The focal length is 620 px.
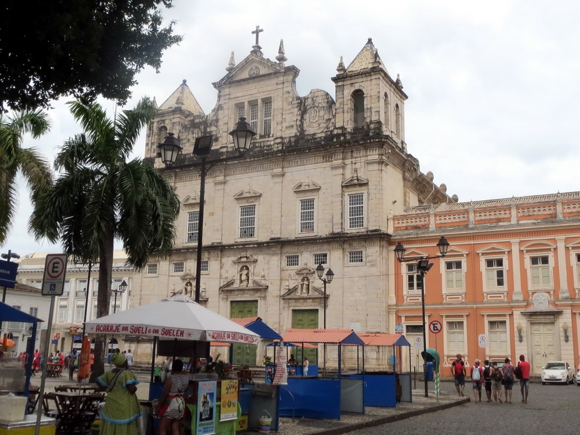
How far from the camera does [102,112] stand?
803 inches

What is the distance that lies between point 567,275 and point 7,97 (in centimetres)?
2685

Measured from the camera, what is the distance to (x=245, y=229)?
37.4 meters

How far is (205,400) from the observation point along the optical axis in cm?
1027

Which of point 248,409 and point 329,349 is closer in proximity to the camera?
point 248,409

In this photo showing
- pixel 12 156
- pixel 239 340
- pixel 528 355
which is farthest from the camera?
pixel 528 355

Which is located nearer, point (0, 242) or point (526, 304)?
point (0, 242)

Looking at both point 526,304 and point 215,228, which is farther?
point 215,228

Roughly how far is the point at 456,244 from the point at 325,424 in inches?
803

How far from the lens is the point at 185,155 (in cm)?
4047

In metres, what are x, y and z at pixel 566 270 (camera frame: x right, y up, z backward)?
(13.35, -2.55, -29.40)

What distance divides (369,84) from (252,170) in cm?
876

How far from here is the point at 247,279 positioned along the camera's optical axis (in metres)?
36.1

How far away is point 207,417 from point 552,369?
72.6 feet

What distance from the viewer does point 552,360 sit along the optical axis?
94.5ft

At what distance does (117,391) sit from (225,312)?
27.6m

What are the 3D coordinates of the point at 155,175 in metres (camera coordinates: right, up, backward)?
(-4.46, 1.40, -20.62)

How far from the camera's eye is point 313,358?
3289 cm

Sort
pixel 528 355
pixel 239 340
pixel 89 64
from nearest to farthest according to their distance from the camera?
1. pixel 89 64
2. pixel 239 340
3. pixel 528 355

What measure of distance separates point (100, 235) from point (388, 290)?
17.8m

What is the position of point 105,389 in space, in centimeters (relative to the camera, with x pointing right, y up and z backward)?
(-293, -273, -986)

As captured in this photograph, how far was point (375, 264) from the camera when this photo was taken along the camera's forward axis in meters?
32.7

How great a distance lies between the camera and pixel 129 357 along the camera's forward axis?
32.9m
